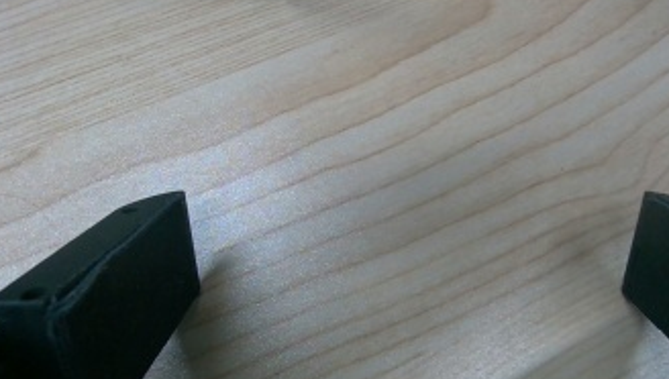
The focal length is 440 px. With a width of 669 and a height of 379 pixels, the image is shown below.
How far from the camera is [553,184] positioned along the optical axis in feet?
0.448

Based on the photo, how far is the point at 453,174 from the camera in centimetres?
14.0

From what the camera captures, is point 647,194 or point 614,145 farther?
point 614,145

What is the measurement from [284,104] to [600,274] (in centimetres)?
11.5

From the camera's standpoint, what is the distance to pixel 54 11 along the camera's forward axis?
0.183 m

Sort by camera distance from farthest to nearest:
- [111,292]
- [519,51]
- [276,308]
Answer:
[519,51] → [276,308] → [111,292]

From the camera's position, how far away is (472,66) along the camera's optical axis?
0.160 metres

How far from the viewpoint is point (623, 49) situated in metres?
0.160

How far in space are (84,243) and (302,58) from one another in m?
0.109

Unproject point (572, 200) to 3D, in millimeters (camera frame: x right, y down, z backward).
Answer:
(75, 3, -133)

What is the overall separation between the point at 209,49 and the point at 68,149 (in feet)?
0.193

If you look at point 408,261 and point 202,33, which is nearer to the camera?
point 408,261

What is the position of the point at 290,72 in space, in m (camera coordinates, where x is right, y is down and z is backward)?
(-0.015, -0.042, -0.163)

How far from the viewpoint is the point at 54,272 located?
0.070 meters

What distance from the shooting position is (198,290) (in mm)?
119

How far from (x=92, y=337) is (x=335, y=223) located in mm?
77

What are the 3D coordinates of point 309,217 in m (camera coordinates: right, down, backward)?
(-0.008, 0.009, -0.137)

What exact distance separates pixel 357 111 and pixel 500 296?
0.252 ft

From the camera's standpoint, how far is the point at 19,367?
2.53 inches

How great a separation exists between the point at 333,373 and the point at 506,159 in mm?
86

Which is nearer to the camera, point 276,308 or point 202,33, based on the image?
point 276,308

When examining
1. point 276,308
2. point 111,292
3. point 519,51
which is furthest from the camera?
point 519,51

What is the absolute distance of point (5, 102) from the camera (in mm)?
163
